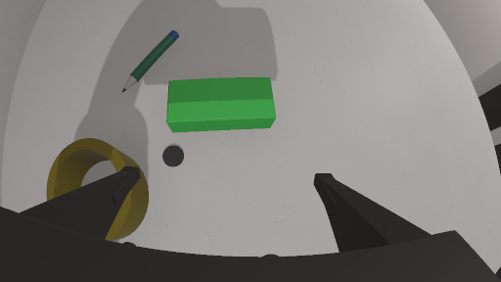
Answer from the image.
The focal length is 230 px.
Question: Which one's nearer to the gripper jaws — the roll of tape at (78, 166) or the block?
Answer: The block

Question: How much further along its pointing direction must the tool tip go to reach the level of the coin? No need to be exact.
Answer: Approx. 9 cm

Question: Does the extended centerline of the gripper come within 5 cm of the marker? Yes or no?
Answer: No

Question: How far to the left or right of where the gripper is pointing is the point at (27, 145)? No need to be exact.
Answer: Left 28 cm

Question: How much reach is still needed along the approach axis to get level with the marker? No need to be exact.
Answer: Approx. 15 cm

Question: side-to-side offset of the coin from fingertips
No need to be exact.
Answer: Left 6 cm

Question: To center the gripper on the point at (145, 146), go left or right?
Answer: Left

Question: What's the along-axis gap between the gripper tips and the point at (250, 70)? No need to be exact.
Answer: Approx. 16 cm

